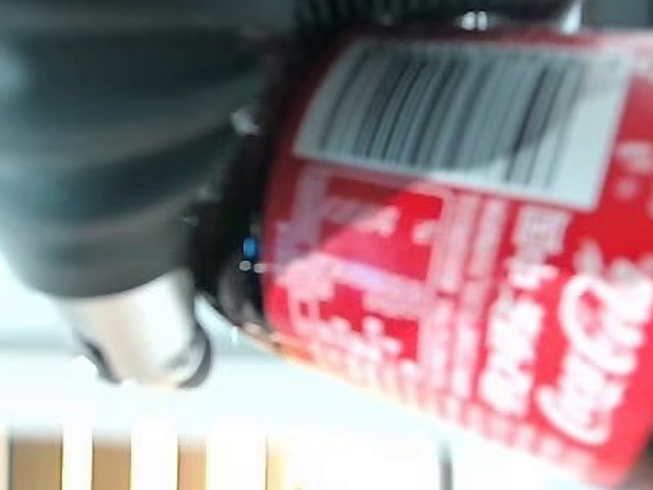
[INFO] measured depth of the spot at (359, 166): 79 mm.
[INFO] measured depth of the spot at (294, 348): 94 mm.
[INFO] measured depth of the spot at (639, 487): 67 mm.
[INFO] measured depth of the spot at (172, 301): 91 mm.
